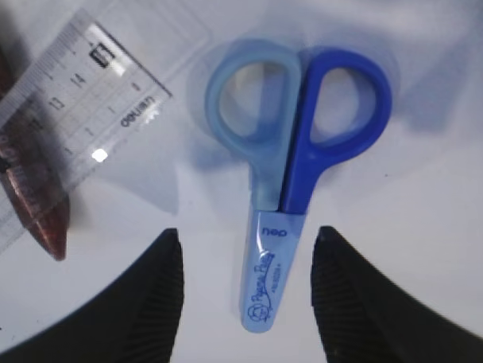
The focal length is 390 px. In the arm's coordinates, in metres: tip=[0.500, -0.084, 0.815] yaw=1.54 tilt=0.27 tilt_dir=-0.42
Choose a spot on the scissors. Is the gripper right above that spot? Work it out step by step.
Scissors: at (289, 173)
Spot straight below the gripper: (248, 206)
Error right in the picture ≈ 0.013 m
Error up in the picture ≈ 0.014 m
Picture right, in the arm's axes = (cos(yaw), sin(yaw)) = (cos(1.54), sin(1.54)) = (0.031, 1.000)
Picture up, in the arm's axes = (-sin(yaw), cos(yaw)) = (-1.000, 0.031)
Move = error right * picture right + error up * picture up = 0.013 * (0.031, 1.000) + 0.014 * (-1.000, 0.031) = (-0.014, 0.013) m
New position = tip + move = (0.500, -0.084) + (-0.014, 0.013) = (0.486, -0.071) m
Distance to move = sqrt((-0.014)^2 + 0.013^2) = 0.019 m
Lined up (within 0.02 m)? 0.019 < 0.02, so yes
